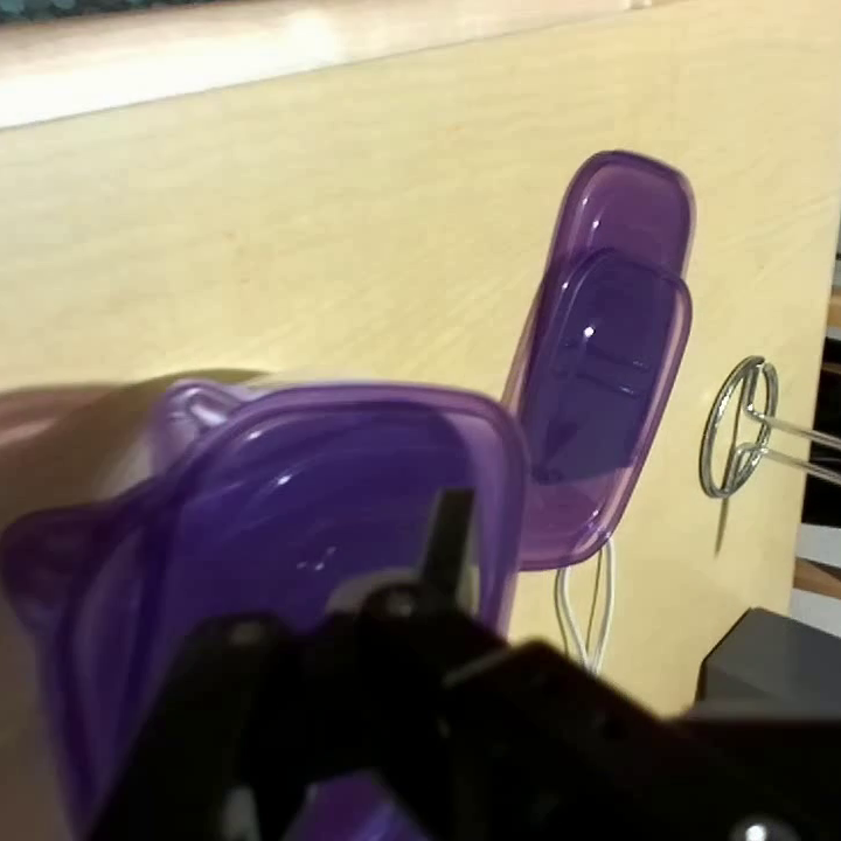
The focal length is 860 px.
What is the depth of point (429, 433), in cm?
30.3
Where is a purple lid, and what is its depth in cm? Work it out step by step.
Pixel: (610, 313)
Opposite edges: (533, 569), (657, 163)
Size in pixels = √((657 − 533)² + (569 − 163)²) = 425 px
True size ≈ 27.5 cm
Depth = focal length × true size ÷ size in pixels = 860 × 27.5 ÷ 425 = 55.6 cm
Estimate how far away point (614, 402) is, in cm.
57.0
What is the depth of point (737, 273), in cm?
70.6
